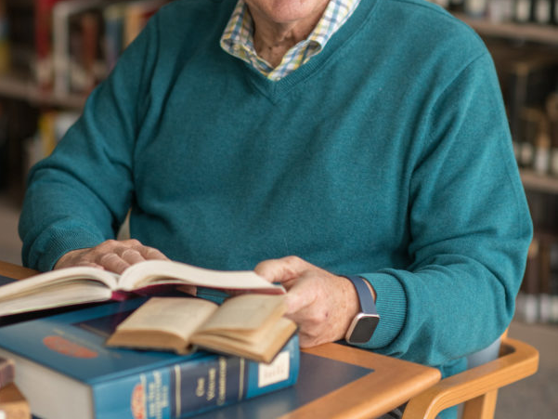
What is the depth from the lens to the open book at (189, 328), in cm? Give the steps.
Edges: (111, 335), (295, 329)
Physical size parallel to the image plane ≈ 17.5 cm
Size in pixels = sqrt((295 - 111)^2 + (335 - 329)^2) = 184 px
Focal length ≈ 2350 px
Depth = focal length * physical size / size in pixels = 2350 * 17.5 / 184 = 223.5 cm
